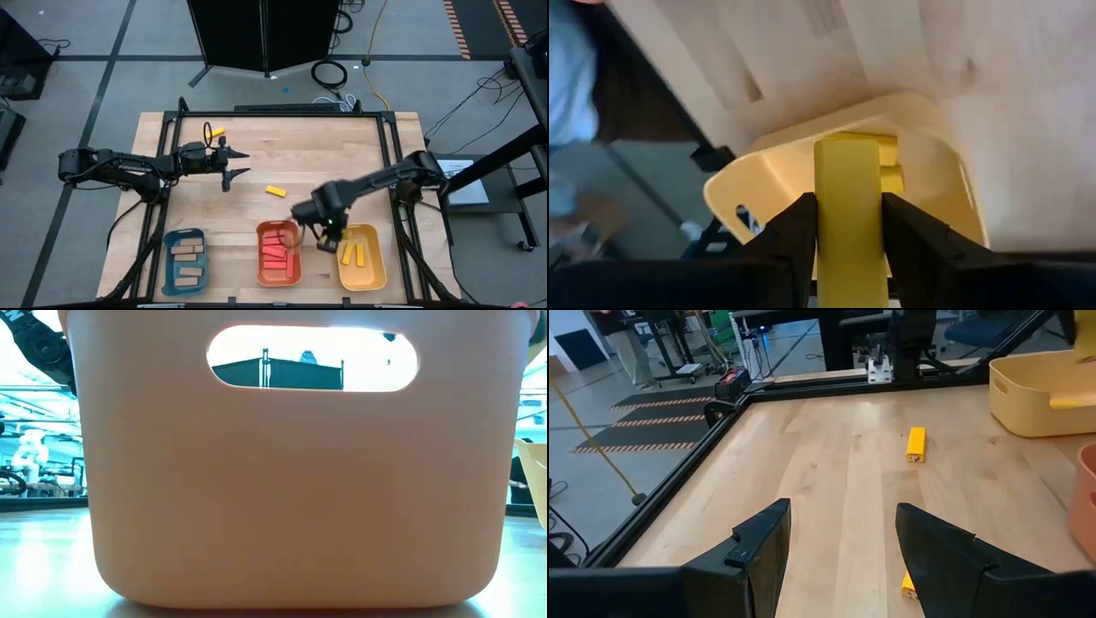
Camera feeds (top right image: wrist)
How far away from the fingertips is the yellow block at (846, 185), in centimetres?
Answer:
1.4 cm
